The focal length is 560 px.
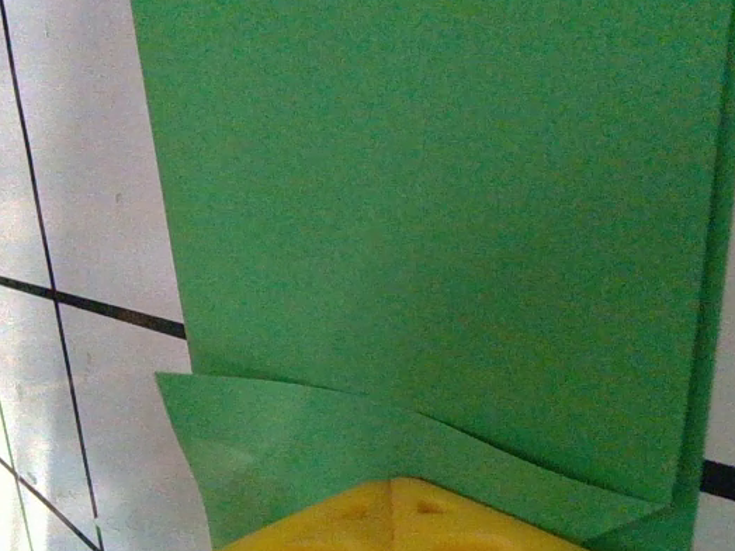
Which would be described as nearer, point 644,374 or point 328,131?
point 644,374

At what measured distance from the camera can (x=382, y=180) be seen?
0.083 m

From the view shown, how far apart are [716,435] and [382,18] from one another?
0.067 metres

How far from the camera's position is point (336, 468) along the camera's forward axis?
101 mm

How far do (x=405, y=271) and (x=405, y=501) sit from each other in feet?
0.110

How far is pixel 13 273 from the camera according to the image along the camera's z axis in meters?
0.211

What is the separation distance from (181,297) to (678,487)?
0.345 ft

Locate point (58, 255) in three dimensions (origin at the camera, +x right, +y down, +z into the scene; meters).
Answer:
(-0.098, -0.006, 0.177)

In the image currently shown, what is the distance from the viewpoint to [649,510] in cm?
6.3

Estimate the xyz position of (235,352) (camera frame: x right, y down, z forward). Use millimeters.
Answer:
(-28, 16, 117)

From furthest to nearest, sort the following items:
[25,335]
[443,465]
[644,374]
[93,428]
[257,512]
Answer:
[25,335], [93,428], [257,512], [443,465], [644,374]

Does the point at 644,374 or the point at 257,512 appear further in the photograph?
the point at 257,512

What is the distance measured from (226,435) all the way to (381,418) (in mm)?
45

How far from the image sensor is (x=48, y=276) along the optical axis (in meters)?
0.186

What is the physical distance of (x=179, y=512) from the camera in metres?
0.152

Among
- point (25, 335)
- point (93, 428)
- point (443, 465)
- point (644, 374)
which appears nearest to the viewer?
point (644, 374)

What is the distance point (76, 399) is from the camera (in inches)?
7.49

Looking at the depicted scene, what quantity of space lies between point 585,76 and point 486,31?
0.014 metres

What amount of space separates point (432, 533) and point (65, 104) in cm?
14.7

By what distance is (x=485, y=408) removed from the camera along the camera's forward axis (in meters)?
0.078

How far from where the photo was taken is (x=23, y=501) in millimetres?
269

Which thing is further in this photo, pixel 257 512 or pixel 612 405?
pixel 257 512

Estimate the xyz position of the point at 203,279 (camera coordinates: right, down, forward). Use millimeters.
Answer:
(-36, 1, 121)
